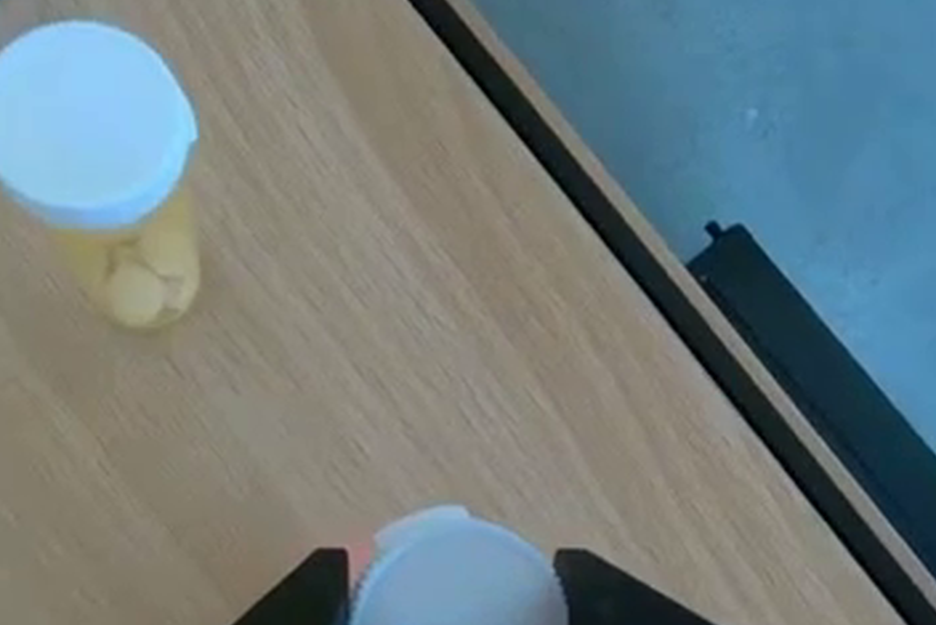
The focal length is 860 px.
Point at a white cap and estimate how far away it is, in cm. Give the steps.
Location: (83, 110)
Edges: (18, 37), (149, 212)
Size in the image = sqrt((149 - 18)^2 + (212 - 37)^2) = 219 px
Actual size ≈ 2.7 cm
Distance from the camera = focal length * actual size / size in the image = 860 * 2.7 / 219 = 10.6 cm
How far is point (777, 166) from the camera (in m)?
1.057
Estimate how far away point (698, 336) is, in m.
0.186
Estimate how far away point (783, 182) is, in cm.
105.3
